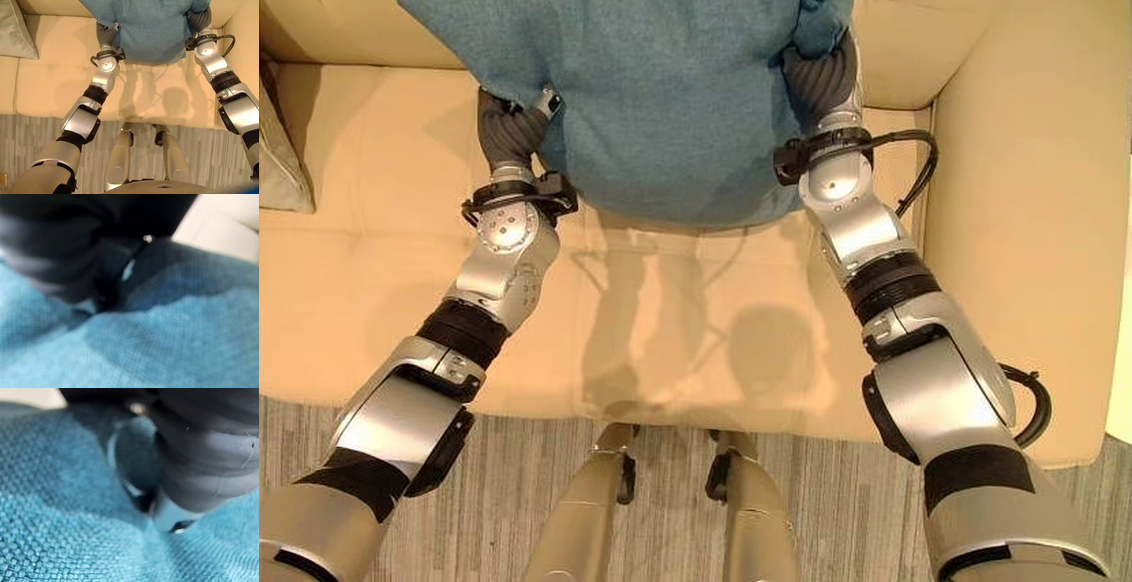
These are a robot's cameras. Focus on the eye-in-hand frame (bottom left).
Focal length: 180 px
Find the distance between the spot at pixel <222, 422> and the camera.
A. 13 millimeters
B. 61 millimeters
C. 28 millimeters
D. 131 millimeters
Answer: B
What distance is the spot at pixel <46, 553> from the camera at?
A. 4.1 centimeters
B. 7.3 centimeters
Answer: B
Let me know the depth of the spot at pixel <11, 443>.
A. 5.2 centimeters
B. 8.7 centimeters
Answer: B
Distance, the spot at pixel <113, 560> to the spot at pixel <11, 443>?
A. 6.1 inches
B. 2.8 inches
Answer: B
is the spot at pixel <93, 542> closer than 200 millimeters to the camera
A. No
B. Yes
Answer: B
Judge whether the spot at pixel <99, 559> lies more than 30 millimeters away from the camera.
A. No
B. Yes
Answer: B
